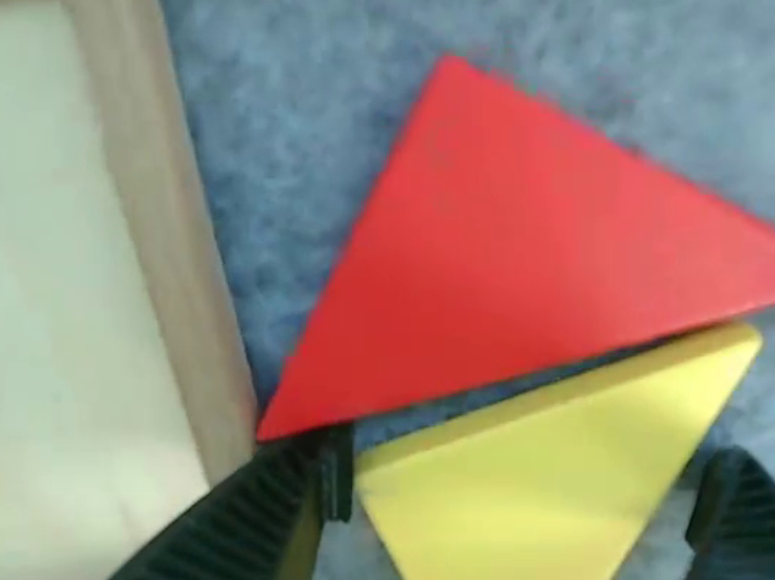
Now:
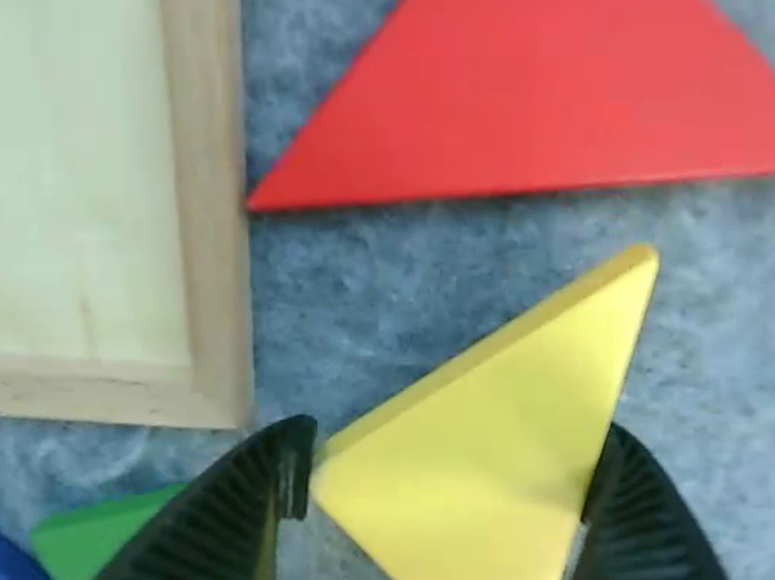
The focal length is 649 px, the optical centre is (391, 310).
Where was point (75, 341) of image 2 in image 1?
[116, 547]
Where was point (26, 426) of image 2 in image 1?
out of view
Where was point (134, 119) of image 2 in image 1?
[130, 340]
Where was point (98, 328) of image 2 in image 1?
[135, 532]
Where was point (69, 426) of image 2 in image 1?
out of view
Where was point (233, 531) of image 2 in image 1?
on the gripper
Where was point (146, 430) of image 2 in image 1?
out of view
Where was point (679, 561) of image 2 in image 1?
on the gripper
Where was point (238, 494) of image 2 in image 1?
on the gripper
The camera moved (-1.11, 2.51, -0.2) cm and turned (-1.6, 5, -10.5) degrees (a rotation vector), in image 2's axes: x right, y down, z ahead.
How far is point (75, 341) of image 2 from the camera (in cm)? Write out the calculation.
Same point in image 1: (116, 547)
Lens distortion: small
Corrected for the turn = (116, 547) rotated by (1.6, -5, 10.5) degrees = (10, 476)
Parallax in y = 476 - 341 = 135 px
Pixels from centre = 476 - 310 = 166 px
Depth = (focal length * move down - pixels from centre * move ahead) / parallax = (649 * 2.51 - 166 * (-0.2)) / 135 = (1628.99 - (-33.2)) / 135 = 1662.19 / 135 = 12.3 cm
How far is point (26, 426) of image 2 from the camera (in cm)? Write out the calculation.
Same point in image 1: out of view, so can't triangulate
Estimated depth ~ 13.4 cm
